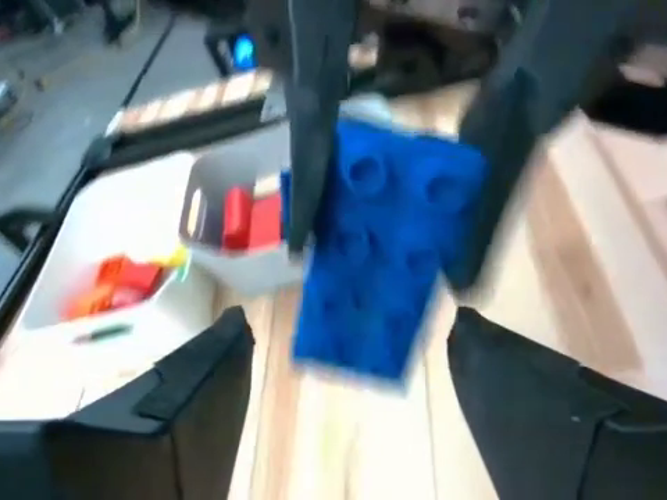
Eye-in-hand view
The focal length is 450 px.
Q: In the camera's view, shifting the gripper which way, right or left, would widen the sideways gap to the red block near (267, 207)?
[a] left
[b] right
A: b
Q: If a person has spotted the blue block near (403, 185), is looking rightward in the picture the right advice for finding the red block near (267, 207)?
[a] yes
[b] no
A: b
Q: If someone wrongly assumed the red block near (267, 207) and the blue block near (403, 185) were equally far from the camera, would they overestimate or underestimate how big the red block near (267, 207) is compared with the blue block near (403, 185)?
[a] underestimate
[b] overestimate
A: a
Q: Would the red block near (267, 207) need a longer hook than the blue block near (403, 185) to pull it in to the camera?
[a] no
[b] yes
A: b
